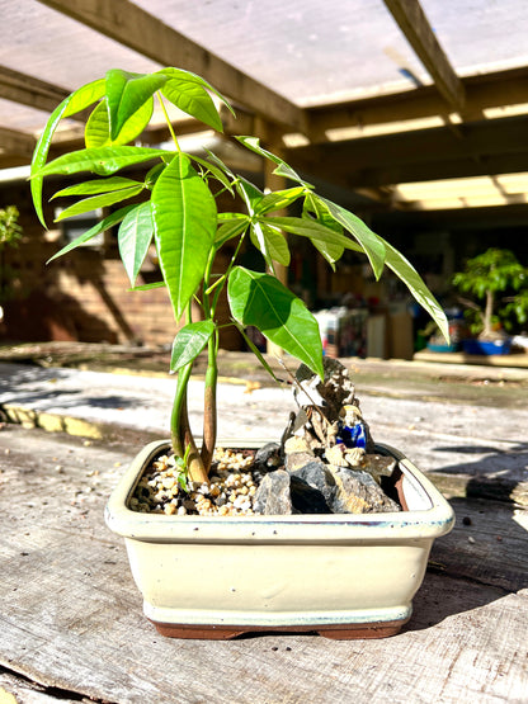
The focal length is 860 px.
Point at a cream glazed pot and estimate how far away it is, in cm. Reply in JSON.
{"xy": [281, 562], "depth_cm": 49.5}
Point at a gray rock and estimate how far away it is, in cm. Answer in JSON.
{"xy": [359, 494], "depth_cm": 53.2}
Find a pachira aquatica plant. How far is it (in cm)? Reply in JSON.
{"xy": [202, 227], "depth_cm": 44.5}
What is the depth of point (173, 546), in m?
0.493
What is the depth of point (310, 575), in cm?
49.8
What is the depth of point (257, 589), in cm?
50.3
